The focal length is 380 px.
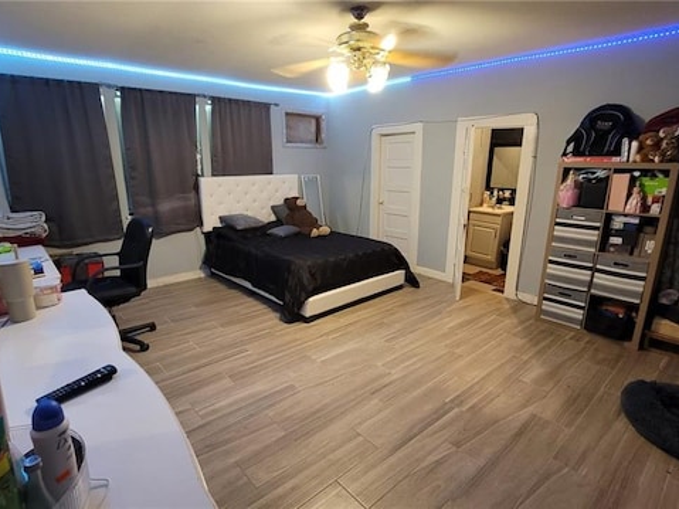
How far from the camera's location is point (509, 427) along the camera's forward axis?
215 cm

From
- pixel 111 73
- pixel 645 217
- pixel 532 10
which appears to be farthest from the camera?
pixel 111 73

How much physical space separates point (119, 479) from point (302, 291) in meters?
2.59

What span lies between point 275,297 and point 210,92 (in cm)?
256

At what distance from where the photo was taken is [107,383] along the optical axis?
3.62ft

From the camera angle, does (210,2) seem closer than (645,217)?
Yes

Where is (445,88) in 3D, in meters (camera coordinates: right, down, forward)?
(1.16, -1.83, 4.21)

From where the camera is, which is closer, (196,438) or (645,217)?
(196,438)

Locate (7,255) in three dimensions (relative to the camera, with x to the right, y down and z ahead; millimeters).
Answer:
(-1800, 7, 1994)

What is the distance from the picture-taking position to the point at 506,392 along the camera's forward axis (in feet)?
8.11

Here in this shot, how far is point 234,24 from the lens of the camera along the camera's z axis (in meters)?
2.51

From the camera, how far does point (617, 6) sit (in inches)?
92.7

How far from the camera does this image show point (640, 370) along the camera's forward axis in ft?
8.95

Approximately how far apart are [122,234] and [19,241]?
976 millimetres

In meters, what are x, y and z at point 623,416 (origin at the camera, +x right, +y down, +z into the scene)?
(1.64, 0.93, 2.25)

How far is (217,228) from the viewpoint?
14.7 feet

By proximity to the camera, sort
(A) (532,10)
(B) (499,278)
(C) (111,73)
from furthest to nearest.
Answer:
(B) (499,278) > (C) (111,73) > (A) (532,10)

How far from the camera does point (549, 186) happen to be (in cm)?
361

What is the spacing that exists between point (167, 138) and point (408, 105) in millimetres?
2810

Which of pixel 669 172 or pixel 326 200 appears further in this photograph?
pixel 326 200

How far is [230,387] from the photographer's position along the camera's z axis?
2.43 meters

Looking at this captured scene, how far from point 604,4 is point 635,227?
1.56 meters

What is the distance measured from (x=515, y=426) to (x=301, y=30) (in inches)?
113
